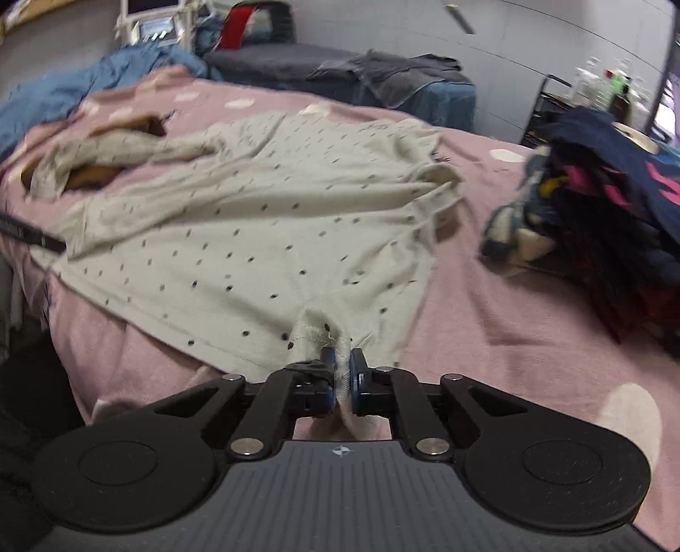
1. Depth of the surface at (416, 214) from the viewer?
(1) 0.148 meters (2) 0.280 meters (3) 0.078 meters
2
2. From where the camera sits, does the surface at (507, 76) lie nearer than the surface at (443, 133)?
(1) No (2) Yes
1
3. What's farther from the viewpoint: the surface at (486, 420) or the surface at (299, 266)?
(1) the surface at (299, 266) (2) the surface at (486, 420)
1
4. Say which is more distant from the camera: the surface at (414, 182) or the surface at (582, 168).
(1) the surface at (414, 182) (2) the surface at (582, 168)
1
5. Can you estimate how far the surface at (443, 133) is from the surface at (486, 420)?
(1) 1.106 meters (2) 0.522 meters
2
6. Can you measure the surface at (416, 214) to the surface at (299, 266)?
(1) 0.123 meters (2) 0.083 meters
1
